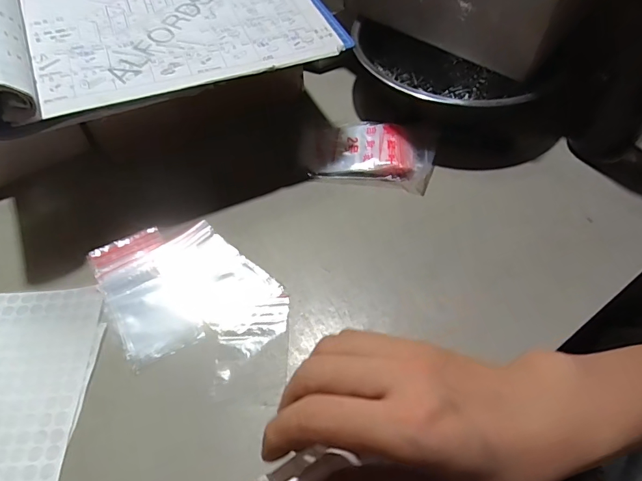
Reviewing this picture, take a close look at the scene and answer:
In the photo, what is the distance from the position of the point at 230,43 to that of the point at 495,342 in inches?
14.01

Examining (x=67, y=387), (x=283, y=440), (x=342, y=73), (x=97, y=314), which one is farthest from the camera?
(x=342, y=73)

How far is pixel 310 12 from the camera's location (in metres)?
0.433

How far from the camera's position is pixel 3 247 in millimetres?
413

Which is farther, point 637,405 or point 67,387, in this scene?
point 67,387

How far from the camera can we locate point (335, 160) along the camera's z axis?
467 millimetres

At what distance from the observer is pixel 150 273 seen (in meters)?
0.383

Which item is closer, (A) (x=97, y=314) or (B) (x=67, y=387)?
(B) (x=67, y=387)

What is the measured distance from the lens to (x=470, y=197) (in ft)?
1.455

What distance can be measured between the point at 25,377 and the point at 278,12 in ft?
1.333

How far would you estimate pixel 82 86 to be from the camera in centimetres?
35.0

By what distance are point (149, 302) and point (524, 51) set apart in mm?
440

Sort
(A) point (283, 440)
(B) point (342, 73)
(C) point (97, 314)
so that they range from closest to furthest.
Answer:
(A) point (283, 440) < (C) point (97, 314) < (B) point (342, 73)

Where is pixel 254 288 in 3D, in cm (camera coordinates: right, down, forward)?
(-6.0, 4.3, 37.9)

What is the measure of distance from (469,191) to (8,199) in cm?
49.3

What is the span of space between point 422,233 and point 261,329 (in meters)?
0.178

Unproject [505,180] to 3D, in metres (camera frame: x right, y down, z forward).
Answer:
(0.200, -0.065, 0.455)

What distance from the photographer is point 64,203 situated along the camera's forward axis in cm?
45.8

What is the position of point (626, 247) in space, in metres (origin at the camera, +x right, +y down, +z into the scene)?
(0.301, 0.007, 0.414)

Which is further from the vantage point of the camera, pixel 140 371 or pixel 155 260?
pixel 155 260

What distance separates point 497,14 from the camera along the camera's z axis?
0.422 m

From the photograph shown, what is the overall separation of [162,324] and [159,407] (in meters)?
0.069

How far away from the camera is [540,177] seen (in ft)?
1.487
